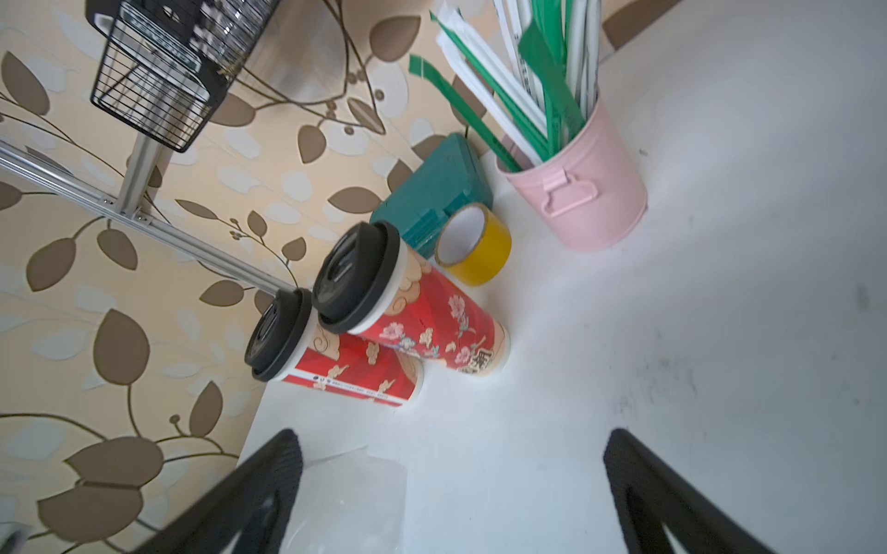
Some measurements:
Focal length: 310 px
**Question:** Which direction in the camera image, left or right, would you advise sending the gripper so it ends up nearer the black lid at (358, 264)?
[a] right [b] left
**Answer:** b

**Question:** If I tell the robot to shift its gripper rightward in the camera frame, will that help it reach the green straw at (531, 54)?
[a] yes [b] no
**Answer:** a

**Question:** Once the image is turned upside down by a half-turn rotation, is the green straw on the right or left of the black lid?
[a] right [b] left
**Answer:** b

